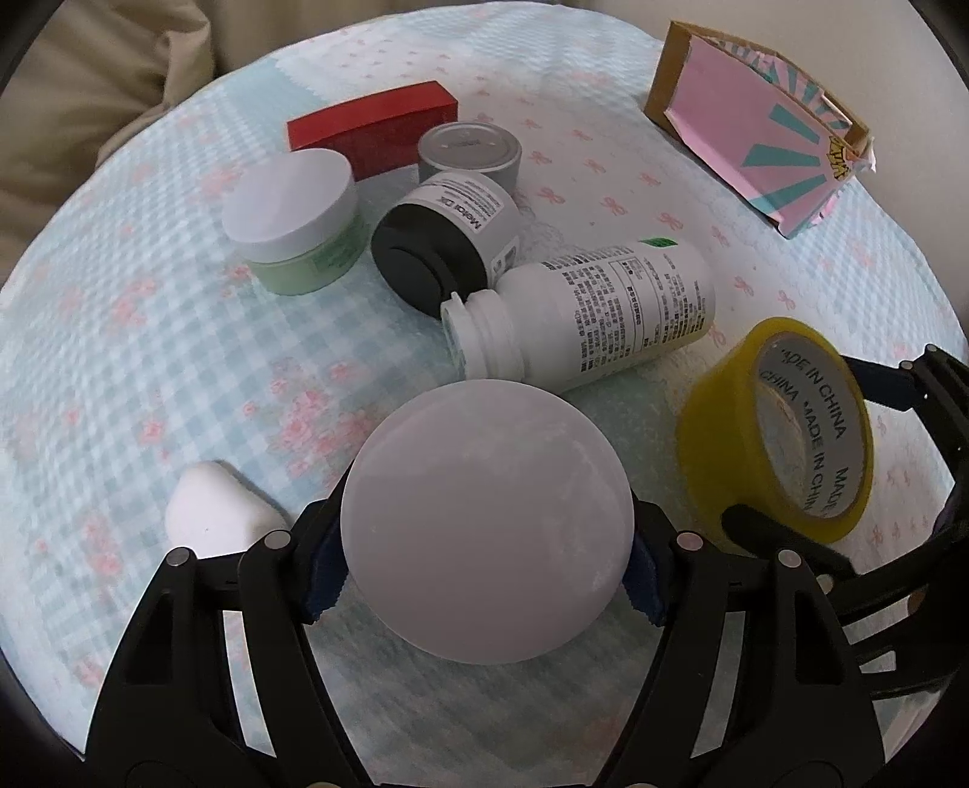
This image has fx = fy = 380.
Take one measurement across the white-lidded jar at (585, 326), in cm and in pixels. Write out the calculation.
Real size ≈ 4.5 cm
Opposite edges: (563, 257), (602, 376)
Size in pixels = √((602 - 563)² + (376 - 257)²) = 125 px
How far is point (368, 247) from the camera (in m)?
0.179
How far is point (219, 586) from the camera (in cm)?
5.9
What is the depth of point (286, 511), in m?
0.125
